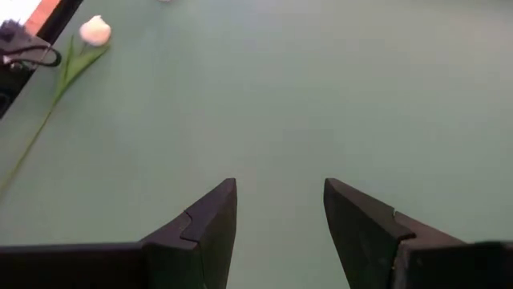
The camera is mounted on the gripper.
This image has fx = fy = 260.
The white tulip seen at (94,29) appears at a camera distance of 16.1 inches.
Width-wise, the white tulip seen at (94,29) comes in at 1.7 inches.
